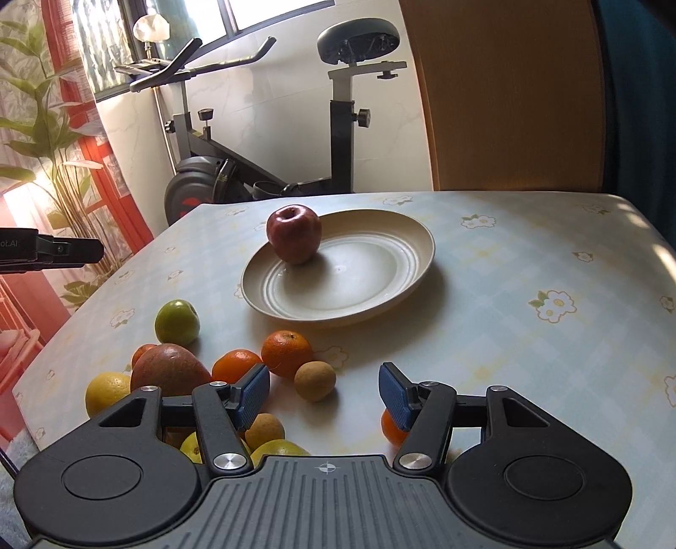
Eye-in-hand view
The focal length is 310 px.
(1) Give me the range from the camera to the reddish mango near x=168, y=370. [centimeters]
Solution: 18.5 cm
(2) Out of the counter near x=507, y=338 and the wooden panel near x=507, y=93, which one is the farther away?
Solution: The wooden panel
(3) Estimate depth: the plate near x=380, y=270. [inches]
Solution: 12.0 in
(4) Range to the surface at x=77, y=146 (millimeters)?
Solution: 615 mm
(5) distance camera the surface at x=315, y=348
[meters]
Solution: 0.255 m
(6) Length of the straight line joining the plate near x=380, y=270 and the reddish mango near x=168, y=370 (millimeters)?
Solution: 211 mm
